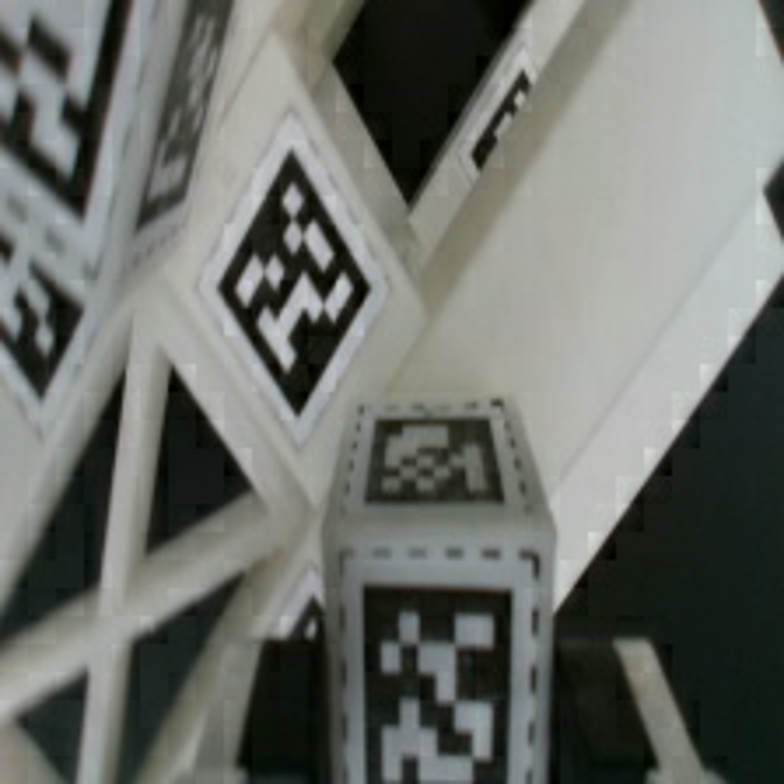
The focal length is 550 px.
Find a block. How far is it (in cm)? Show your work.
Pixel: (439, 579)
Edge pixels: (327, 591), (551, 591)
Size in the image = 551 − 327 = 224 px
Real size ≈ 2.8 cm
Depth = focal length × real size ÷ size in the image = 550 × 2.8 ÷ 224 = 6.9 cm
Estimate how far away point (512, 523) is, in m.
0.069
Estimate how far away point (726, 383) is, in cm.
21.9
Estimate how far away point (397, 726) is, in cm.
7.3
